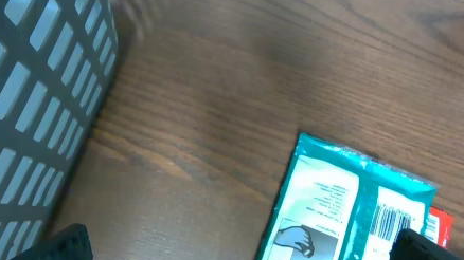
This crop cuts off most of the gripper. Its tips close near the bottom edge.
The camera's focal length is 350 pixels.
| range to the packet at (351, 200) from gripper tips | 234 millimeters |
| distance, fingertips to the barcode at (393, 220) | 255 millimeters |
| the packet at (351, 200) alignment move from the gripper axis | right 94 millimeters; down 122 millimeters |
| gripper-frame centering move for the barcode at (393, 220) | right 132 millimeters; down 139 millimeters |
